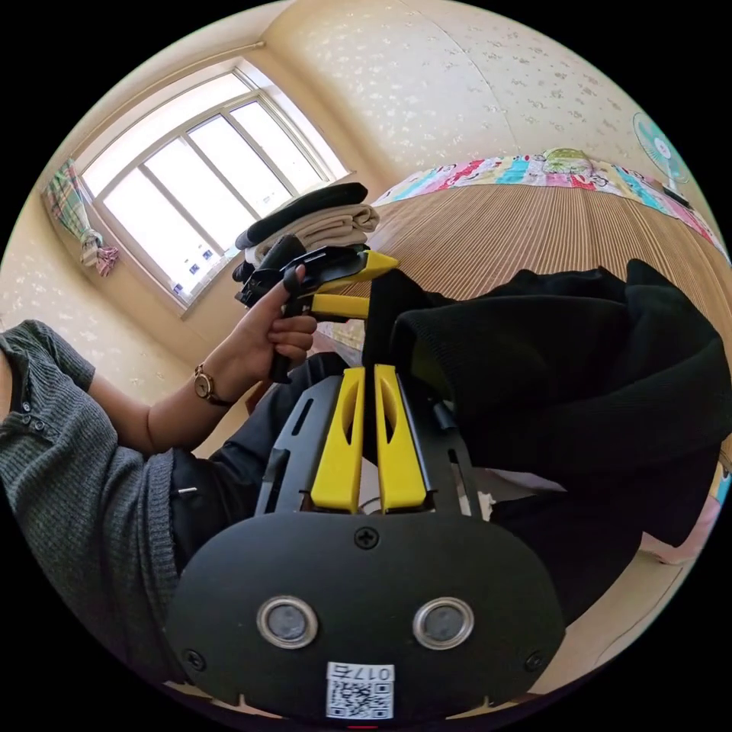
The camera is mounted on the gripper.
<question>Which has the lower depth value, the spot at pixel (309, 457) or the spot at pixel (539, 269)?</question>
<answer>The spot at pixel (309, 457)</answer>
<question>So how far away from us is the spot at pixel (313, 467) in this picture?</question>
<answer>Roughly 6.8 centimetres</answer>
<question>Can you tell how far the spot at pixel (442, 471) is from the camera?</question>
<answer>Roughly 6.5 centimetres</answer>
<question>need distance the spot at pixel (309, 457) to the spot at pixel (334, 444)</question>
<answer>Roughly 1.0 centimetres</answer>
<question>how far away is the spot at pixel (316, 458) from the camera in this shot</question>
<answer>Roughly 7.1 centimetres</answer>
<question>Let me know the depth of the spot at pixel (334, 444).</question>
<answer>Roughly 7.5 centimetres</answer>
<question>Along the viewing direction, how far away is the spot at pixel (422, 497)?</question>
<answer>Roughly 5.9 centimetres</answer>
